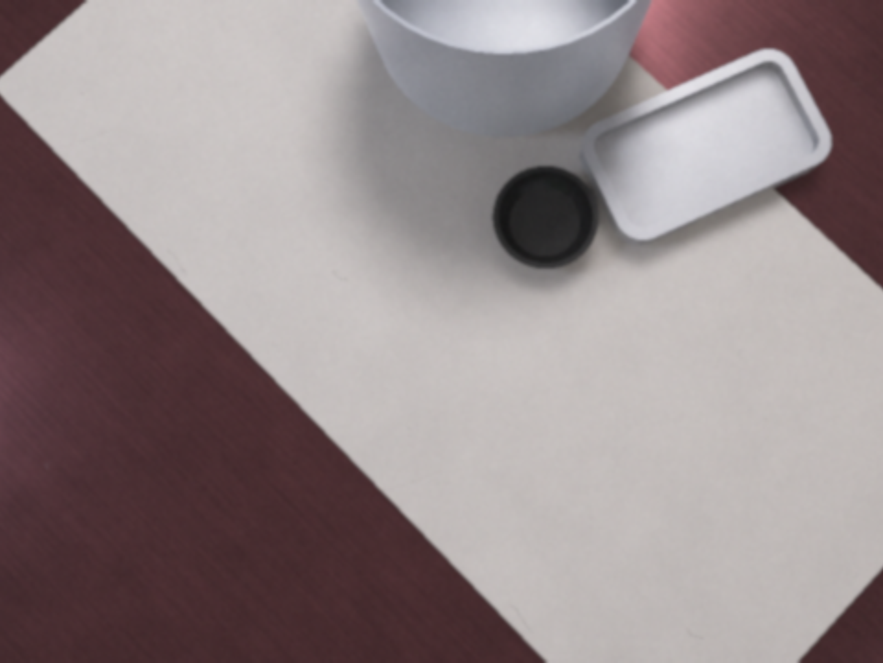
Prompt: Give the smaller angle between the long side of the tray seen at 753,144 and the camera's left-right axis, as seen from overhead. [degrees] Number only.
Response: 24

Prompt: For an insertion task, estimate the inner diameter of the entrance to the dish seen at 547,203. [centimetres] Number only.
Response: 6

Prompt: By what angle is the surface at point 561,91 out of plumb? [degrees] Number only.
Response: 3

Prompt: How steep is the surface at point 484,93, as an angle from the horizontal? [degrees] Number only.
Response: 88

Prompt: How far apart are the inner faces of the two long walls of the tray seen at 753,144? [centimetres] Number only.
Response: 7

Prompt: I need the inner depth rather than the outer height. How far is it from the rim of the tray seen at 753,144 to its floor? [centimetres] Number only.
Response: 1

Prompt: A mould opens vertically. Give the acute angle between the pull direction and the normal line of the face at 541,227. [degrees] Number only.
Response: 0

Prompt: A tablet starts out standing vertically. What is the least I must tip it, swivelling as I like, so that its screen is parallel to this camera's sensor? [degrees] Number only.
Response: 81

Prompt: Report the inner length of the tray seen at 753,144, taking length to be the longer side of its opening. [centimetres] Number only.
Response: 13

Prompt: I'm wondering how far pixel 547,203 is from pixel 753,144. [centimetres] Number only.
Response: 14

